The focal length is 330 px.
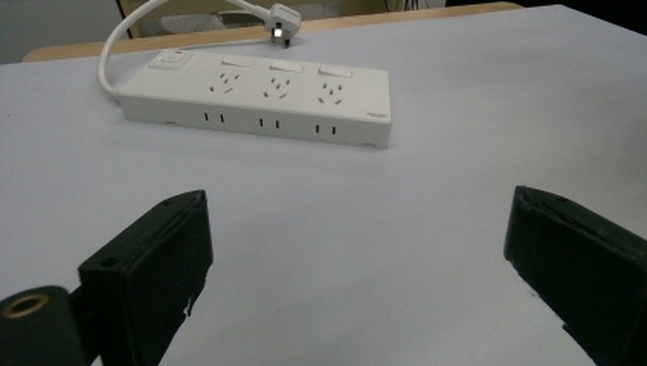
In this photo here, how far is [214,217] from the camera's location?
20.5 cm

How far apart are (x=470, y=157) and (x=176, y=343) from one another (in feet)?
0.76

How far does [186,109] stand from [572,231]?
0.26 m

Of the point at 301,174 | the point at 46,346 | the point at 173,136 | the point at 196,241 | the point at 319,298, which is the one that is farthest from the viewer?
the point at 173,136

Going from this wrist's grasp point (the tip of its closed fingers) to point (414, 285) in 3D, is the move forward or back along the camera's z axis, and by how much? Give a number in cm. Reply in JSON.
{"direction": "forward", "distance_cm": 6.4}

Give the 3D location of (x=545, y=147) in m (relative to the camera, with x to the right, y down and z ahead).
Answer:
(0.184, -0.030, 0.273)

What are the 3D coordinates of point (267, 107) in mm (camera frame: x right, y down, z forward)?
(-42, -58, 251)

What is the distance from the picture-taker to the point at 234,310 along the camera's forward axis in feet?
0.54

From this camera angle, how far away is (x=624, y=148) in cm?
27.7

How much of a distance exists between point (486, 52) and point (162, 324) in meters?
0.45

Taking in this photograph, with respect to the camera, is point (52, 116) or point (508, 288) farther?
point (52, 116)

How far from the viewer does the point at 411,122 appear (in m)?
0.29

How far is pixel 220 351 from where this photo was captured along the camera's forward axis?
15.0cm

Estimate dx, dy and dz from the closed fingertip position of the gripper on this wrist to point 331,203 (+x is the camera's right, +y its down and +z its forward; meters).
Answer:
(-0.004, 0.006, 0.104)

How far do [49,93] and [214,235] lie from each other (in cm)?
23.3

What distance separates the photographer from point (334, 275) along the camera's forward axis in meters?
0.18

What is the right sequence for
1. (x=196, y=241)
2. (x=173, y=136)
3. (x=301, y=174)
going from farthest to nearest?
(x=173, y=136) → (x=301, y=174) → (x=196, y=241)

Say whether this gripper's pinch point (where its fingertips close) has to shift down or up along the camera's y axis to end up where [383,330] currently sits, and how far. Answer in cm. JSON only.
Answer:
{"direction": "down", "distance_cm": 6.4}

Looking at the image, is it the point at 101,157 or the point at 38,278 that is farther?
the point at 101,157

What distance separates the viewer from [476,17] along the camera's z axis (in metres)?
0.50

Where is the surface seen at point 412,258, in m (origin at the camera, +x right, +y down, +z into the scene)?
(0.051, 0.043, 0.190)

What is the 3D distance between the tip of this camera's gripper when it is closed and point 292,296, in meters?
0.08

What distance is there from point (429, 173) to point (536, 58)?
0.28m

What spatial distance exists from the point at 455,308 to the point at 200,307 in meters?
0.13

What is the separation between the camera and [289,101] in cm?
25.8

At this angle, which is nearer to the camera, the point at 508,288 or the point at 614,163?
the point at 508,288

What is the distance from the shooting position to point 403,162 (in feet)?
0.82
